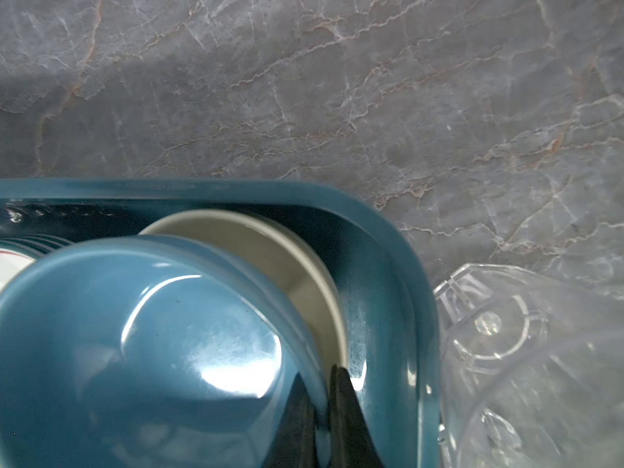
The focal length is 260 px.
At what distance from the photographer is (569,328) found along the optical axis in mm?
142

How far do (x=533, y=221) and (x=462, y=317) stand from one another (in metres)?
0.06

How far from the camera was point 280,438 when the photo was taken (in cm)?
6.3

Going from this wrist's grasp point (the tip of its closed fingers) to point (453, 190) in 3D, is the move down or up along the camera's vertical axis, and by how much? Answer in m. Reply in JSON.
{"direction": "up", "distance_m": 0.072}

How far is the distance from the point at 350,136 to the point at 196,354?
0.13 m

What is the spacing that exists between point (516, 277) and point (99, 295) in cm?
20.0

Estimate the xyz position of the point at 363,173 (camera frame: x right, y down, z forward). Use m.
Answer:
(0.030, -0.033, 0.154)

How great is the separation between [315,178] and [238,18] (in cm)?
9.9

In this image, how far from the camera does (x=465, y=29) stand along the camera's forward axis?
132mm

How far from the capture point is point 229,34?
15.8 cm

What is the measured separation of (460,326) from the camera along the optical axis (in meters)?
0.15

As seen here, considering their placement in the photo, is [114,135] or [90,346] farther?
[114,135]

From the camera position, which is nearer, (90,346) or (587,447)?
(90,346)

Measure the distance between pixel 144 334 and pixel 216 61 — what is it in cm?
14.8

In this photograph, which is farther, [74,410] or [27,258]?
[27,258]

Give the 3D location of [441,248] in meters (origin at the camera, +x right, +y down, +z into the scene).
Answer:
(0.076, 0.008, 0.151)

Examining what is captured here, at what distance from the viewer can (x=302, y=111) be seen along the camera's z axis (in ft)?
0.51

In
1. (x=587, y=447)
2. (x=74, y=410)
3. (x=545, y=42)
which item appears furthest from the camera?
(x=587, y=447)

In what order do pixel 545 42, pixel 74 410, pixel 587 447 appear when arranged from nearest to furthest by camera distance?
pixel 74 410 → pixel 545 42 → pixel 587 447

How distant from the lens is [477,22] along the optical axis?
0.429 ft

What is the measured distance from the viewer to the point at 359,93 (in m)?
0.15

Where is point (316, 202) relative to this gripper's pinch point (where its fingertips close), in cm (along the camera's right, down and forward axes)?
(0.0, -5.9, -0.8)

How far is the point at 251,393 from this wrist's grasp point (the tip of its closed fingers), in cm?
3.7

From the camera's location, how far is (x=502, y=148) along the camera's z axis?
13.7 cm

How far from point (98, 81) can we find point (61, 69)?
0.03 m

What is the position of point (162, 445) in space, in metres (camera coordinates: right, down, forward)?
(-0.064, 0.085, 0.115)

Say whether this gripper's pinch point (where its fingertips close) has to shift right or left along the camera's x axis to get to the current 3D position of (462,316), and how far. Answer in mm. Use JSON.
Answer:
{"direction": "right", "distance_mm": 88}
